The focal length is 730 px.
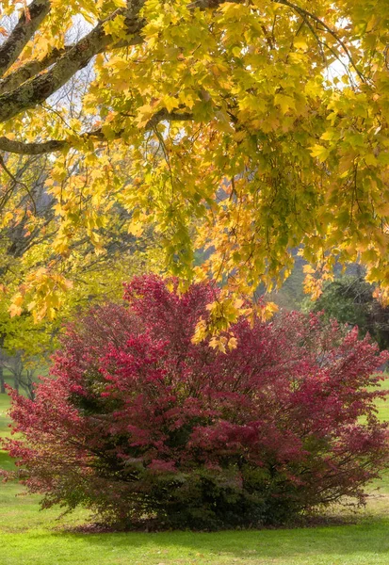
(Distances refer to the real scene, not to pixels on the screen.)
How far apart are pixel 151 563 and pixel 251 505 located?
2987 millimetres

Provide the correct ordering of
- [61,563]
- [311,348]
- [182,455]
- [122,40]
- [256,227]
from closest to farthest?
[122,40]
[256,227]
[61,563]
[182,455]
[311,348]

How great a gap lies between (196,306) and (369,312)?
26468 millimetres

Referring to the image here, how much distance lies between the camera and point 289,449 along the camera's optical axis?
10.1 metres

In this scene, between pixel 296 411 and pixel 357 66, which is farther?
pixel 296 411

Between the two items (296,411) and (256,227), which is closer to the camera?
(256,227)

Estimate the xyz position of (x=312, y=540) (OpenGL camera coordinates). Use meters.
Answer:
(1.56, -3.41, -9.73)

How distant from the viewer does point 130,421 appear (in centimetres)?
1017

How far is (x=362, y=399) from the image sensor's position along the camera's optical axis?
11984mm

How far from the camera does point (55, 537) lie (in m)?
10.4

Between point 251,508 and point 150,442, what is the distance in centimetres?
204

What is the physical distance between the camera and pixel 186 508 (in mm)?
10516

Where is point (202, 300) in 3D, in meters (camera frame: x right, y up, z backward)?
(0.11, -0.28, -11.04)

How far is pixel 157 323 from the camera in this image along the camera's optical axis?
10938mm

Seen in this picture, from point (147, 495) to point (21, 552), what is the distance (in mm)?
2249

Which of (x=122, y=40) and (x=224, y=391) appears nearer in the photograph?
(x=122, y=40)

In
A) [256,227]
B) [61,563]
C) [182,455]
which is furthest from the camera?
[182,455]

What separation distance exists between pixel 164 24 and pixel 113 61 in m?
0.76

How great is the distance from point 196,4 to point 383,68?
1.50 meters

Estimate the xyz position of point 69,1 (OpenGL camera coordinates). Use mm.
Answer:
(-989, 2220, -5801)

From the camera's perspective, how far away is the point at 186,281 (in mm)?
6973

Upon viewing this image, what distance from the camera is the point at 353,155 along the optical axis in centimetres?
447

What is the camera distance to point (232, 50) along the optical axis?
4.96 metres
